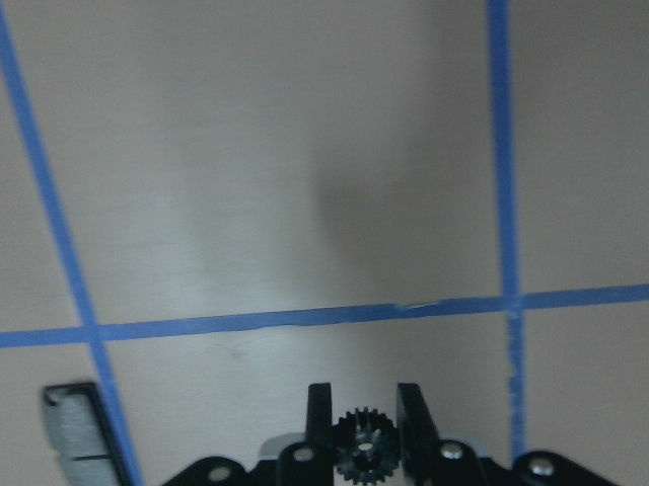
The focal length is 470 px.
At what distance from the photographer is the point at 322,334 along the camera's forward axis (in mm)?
272

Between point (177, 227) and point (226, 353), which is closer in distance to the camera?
point (177, 227)

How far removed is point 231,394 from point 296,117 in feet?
0.544

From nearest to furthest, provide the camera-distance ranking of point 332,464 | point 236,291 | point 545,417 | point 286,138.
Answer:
point 332,464
point 286,138
point 236,291
point 545,417

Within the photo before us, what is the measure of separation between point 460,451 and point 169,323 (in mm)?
200

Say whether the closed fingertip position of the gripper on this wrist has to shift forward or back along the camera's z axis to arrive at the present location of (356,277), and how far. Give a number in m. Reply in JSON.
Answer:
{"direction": "forward", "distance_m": 0.102}

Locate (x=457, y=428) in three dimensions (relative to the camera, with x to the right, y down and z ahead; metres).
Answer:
(0.080, 0.113, 0.289)

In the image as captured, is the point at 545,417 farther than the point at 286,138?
Yes

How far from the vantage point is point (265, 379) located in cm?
28.0

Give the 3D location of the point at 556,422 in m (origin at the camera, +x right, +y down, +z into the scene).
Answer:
(0.140, 0.109, 0.287)

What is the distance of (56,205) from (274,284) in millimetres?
124

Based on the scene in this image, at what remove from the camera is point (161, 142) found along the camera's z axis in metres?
0.243

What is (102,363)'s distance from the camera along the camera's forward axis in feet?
0.910

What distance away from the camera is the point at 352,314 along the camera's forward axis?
26.9 centimetres

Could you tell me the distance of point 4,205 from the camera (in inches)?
9.91

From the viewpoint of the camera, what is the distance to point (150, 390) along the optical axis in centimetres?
28.2

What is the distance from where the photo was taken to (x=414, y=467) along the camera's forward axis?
0.407 ft

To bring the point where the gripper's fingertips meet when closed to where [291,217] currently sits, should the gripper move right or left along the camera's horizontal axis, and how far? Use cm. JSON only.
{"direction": "left", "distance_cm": 3.2}

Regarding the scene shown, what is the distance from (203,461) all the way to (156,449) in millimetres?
216

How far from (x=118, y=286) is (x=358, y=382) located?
14.9cm

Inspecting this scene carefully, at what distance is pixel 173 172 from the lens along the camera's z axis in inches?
9.73

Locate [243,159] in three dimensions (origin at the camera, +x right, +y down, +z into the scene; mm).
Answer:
(-43, -45, 245)

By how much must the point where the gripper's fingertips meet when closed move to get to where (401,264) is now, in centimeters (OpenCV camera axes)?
(2.8, -4.6, 10.0)

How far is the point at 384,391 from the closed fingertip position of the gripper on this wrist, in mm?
127

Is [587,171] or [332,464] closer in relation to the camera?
[332,464]

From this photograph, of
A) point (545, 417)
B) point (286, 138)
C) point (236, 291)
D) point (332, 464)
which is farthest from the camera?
point (545, 417)

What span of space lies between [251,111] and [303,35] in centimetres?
4.5
